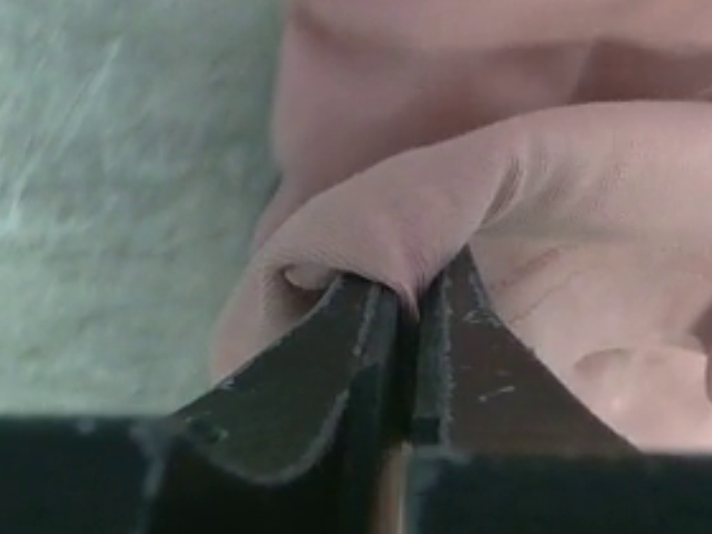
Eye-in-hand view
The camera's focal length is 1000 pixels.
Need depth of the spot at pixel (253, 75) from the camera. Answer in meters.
0.195 meters
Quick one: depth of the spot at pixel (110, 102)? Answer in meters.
0.191 meters
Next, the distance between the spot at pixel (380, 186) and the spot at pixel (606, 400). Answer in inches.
3.9 inches
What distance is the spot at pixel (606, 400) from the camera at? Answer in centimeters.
20.9 centimeters
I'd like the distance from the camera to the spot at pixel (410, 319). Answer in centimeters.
11.4 centimeters
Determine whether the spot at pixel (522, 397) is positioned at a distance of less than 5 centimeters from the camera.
no
